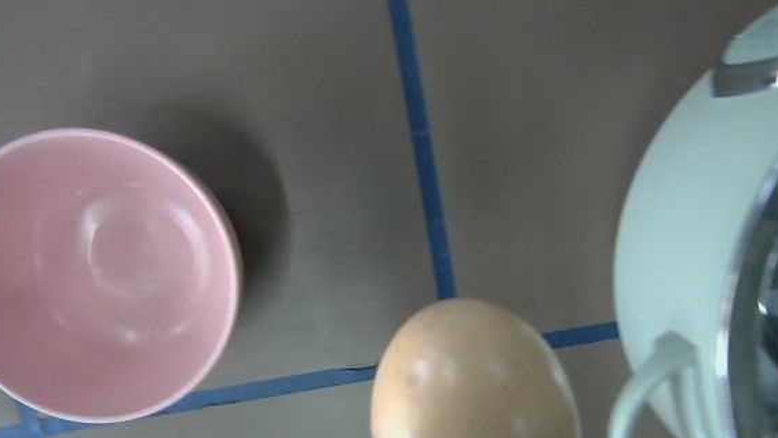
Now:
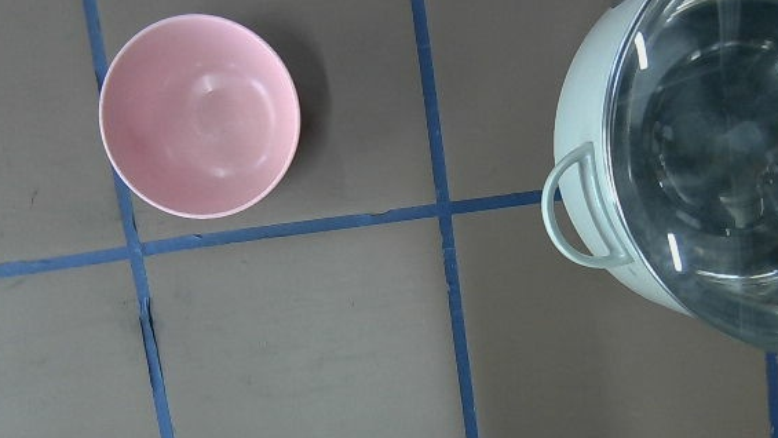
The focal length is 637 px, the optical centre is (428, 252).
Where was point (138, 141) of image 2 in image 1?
[9, 300]
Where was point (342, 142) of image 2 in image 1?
[309, 273]
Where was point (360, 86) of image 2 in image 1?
[330, 193]
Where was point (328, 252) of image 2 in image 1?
[299, 421]
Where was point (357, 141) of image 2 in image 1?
[330, 270]
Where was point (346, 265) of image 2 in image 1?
[325, 436]
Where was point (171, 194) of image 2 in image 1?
[62, 380]
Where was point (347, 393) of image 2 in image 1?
out of view
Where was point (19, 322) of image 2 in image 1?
out of view
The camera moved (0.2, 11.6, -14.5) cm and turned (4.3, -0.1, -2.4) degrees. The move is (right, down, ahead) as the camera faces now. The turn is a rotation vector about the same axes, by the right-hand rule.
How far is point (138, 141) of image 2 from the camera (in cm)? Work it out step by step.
Match in image 1: (9, 300)
Lens distortion: small
With the camera's turn undone = (9, 300) rotated by (-4.3, 0.1, 2.4) degrees = (5, 331)
Parallax in y = 331 - 141 = 190 px
Pixels from centre = 331 - 252 = 79 px
Depth = (focal length * move down - pixels from centre * move ahead) / parallax = (637 * 11.6 - 79 * (-14.5)) / 190 = (7389.2 - (-1145.5)) / 190 = 8534.7 / 190 = 44.9 cm
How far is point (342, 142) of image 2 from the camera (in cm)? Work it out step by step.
Match in image 1: (309, 273)
Lens distortion: small
With the camera's turn undone = (309, 273) rotated by (-4.3, 0.1, 2.4) degrees = (308, 316)
Parallax in y = 316 - 142 = 174 px
Pixels from centre = 316 - 252 = 64 px
Depth = (focal length * move down - pixels from centre * move ahead) / parallax = (637 * 11.6 - 64 * (-14.5)) / 174 = (7389.2 - (-928)) / 174 = 8317.2 / 174 = 47.8 cm
